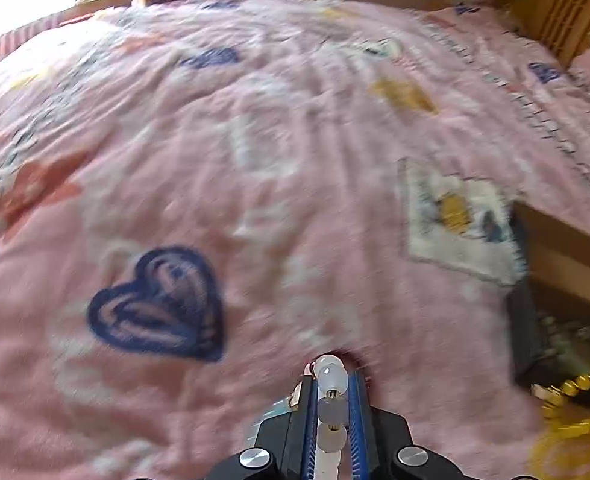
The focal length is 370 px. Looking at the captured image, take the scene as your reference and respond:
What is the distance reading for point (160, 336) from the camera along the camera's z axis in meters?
0.275

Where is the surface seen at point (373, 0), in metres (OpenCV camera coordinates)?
(0.349, -1.215, 1.546)

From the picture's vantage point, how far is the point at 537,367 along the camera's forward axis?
0.749 feet

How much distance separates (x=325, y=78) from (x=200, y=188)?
0.352 metres

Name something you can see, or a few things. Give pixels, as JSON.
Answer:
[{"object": "white bead bracelet", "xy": [332, 409]}]

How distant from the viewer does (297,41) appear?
76.4 centimetres

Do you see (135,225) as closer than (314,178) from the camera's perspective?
Yes

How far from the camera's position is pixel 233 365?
26.8cm

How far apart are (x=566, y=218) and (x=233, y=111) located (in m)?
0.492

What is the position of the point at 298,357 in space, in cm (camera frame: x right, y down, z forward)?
(0.2, 9.0, 27.5)

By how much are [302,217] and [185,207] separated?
4.69 inches

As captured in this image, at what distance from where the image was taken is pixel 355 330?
0.949 ft

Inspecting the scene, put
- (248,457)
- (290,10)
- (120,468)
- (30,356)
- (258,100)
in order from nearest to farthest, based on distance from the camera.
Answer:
(248,457) < (120,468) < (30,356) < (258,100) < (290,10)

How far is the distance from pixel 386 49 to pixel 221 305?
29.52 inches

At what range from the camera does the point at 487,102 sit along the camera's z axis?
623 mm

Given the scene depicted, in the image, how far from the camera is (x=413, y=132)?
20.11 inches

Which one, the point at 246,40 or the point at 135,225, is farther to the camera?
the point at 246,40
